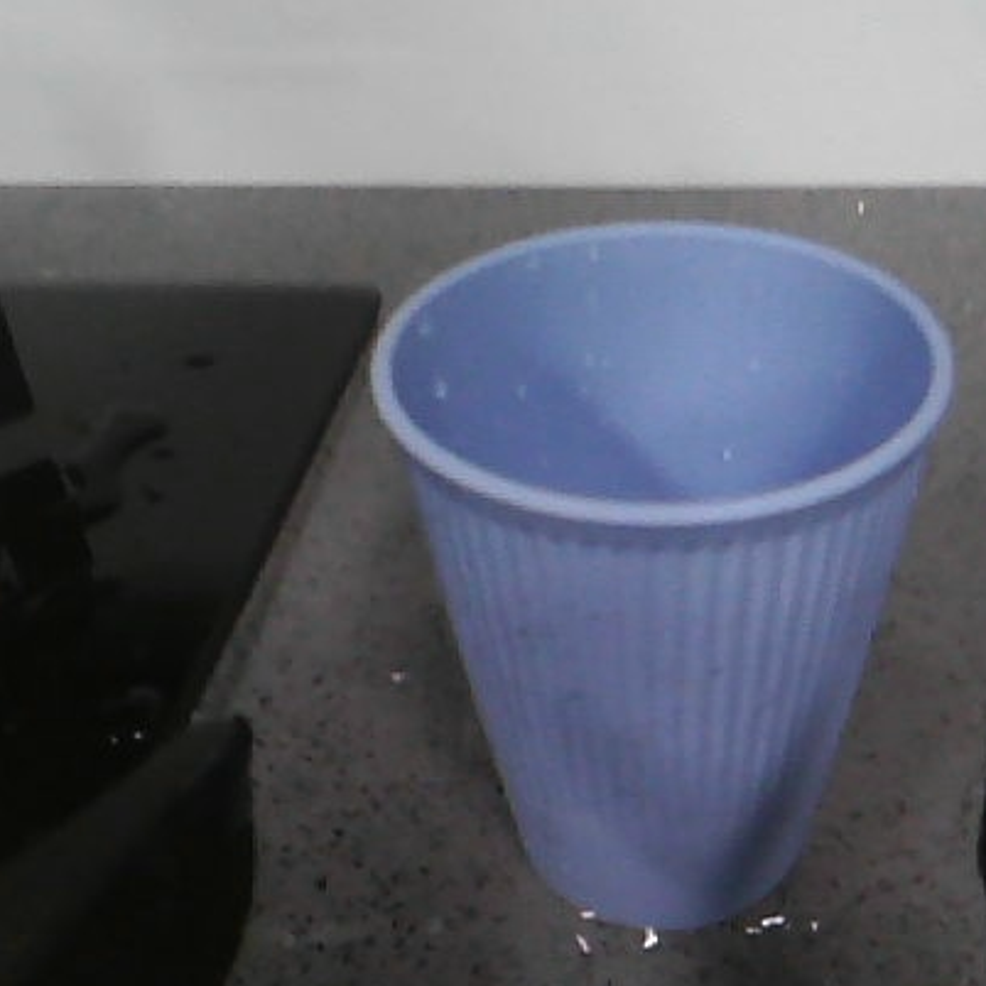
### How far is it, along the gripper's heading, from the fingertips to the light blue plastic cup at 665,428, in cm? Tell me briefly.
Looks like 10.7 cm.

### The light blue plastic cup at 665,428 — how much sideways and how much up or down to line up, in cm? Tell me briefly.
0.6 cm to the right and 0.3 cm up, roughly.

